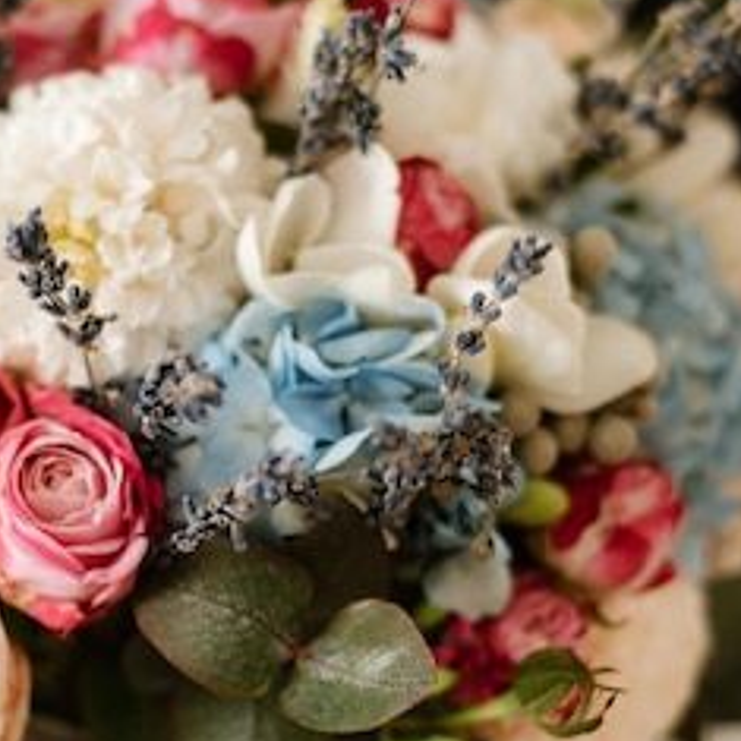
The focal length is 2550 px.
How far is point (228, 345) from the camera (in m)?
0.511
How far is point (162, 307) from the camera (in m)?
0.512
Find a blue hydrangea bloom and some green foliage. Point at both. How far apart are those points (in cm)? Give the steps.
Blue hydrangea bloom: at (692, 351), depth ≈ 55.2 cm
Green foliage: at (256, 682), depth ≈ 50.8 cm
Difference in the image plane ≈ 11.7 cm
Depth difference = 55.2 - 50.8 = 4.4 cm
Total distance = √(difference in the image plane² + depth difference²) = √(11.7² + 4.4²) = 12.5 cm
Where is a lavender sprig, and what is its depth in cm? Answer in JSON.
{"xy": [361, 33], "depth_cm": 49.3}
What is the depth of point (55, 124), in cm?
51.2
